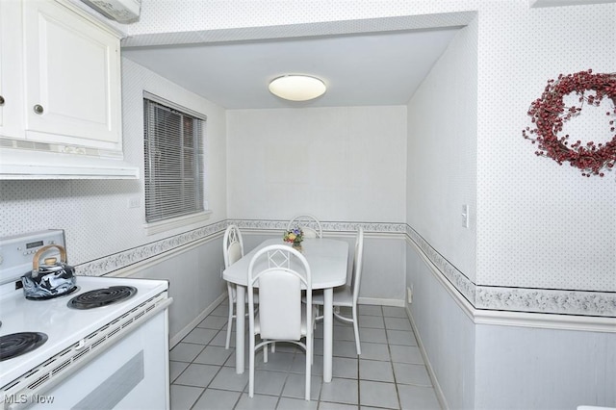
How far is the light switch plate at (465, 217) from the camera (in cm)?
163.1
